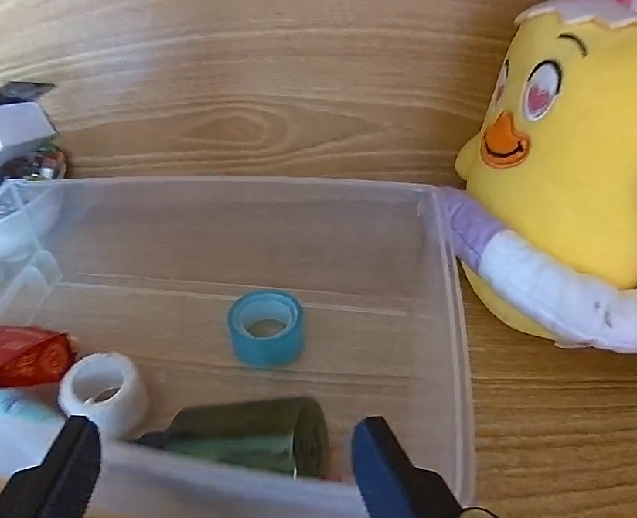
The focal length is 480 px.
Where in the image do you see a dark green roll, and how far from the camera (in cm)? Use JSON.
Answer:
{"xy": [255, 437], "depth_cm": 15.6}

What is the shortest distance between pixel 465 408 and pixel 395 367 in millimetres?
102

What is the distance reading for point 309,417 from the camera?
0.169 m

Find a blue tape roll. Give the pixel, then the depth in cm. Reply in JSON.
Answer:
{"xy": [266, 328], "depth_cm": 24.4}

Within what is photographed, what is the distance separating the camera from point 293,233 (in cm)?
25.6

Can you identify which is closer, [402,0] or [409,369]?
[409,369]

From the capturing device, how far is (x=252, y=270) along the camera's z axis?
0.901 ft

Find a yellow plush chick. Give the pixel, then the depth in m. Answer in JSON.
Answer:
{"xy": [595, 166], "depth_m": 0.169}

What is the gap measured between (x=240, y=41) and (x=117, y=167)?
14.1 cm

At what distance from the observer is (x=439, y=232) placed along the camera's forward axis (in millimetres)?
204

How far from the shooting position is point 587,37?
171mm

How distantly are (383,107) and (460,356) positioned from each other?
0.209m

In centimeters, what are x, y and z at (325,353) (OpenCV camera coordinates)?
(0.4, 4.9, 24.4)

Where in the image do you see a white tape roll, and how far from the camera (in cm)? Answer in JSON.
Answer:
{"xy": [104, 394], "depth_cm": 20.0}

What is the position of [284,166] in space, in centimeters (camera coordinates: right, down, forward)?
(-2.3, -6.7, 34.2)

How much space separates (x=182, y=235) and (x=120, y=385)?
0.319 feet

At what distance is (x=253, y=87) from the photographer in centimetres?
30.8

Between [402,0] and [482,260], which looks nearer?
[482,260]

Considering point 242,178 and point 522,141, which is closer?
point 522,141

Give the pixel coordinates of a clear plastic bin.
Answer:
(232, 506)

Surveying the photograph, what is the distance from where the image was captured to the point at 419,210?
0.776 ft

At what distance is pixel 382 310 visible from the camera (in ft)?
0.874
